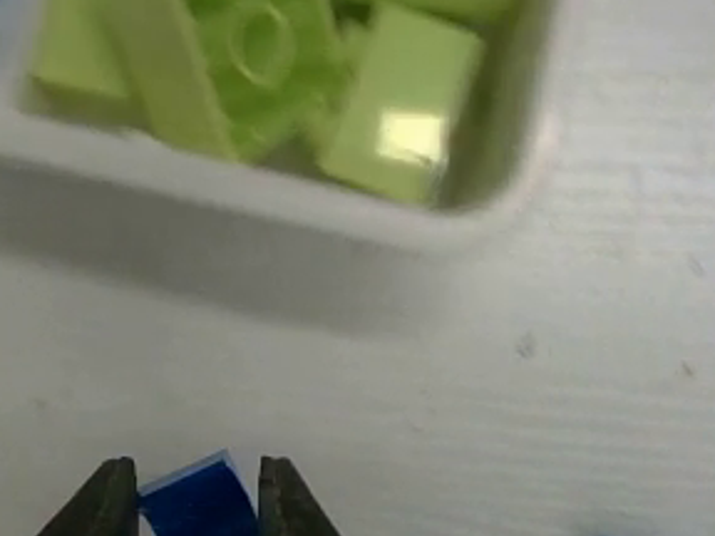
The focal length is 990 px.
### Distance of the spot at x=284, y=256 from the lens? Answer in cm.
roughly 21.0 cm

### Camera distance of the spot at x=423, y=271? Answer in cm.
roughly 21.0 cm

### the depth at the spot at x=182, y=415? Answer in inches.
roughly 8.2 in

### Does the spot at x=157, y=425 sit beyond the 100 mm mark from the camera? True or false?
true

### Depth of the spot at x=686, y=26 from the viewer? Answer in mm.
roughly 214 mm

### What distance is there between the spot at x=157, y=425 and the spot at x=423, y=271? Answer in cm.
roughly 6.6 cm

